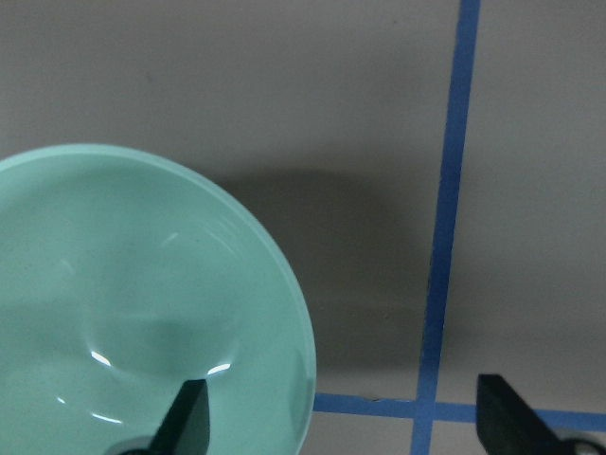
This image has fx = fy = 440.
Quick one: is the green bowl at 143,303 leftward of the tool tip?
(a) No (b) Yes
(b)
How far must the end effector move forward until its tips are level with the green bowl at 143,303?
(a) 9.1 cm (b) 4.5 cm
(b)
